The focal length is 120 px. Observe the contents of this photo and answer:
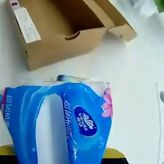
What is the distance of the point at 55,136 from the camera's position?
0.231 feet

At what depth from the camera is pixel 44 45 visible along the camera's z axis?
0.178 m

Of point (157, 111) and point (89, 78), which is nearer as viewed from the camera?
point (89, 78)

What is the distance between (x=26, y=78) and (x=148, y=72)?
34.9 centimetres

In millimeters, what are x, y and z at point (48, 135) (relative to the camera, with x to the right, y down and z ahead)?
(-20, 33, 69)

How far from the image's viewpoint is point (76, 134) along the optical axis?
71 mm

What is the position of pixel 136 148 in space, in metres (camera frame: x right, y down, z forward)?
(0.140, 0.157, 0.254)

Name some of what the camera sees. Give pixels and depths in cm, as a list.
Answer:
- shoe box [61, 10]: 32.6 cm
- blue tissue pack [55, 143]: 6.8 cm

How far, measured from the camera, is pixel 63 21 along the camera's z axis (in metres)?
0.312

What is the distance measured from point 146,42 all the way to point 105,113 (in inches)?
17.46

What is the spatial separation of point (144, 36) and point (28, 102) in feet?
1.636

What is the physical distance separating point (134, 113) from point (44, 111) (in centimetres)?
26.7

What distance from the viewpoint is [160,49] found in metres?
0.443

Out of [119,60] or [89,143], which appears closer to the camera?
[89,143]

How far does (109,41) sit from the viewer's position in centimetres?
34.1

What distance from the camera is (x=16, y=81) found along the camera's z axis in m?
0.220

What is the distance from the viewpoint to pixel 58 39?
7.20 inches

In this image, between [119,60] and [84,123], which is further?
[119,60]
